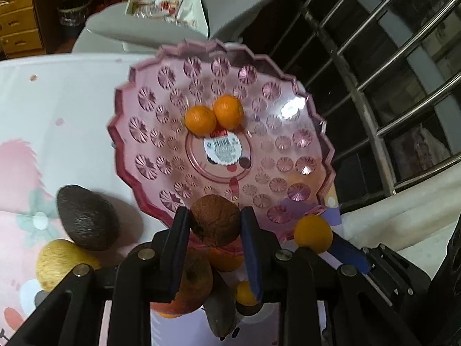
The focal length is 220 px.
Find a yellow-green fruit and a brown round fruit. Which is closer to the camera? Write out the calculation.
Yellow-green fruit: pixel (60, 255), depth: about 13.9 cm
Brown round fruit: pixel (217, 216), depth: about 11.0 cm
Compare the depths: 11.0 < 13.9
Closer to the camera: brown round fruit
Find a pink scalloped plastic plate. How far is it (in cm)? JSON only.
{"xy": [282, 173], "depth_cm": 28.2}
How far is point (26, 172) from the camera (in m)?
0.199
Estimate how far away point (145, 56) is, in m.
0.321
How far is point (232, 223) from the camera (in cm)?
11.0
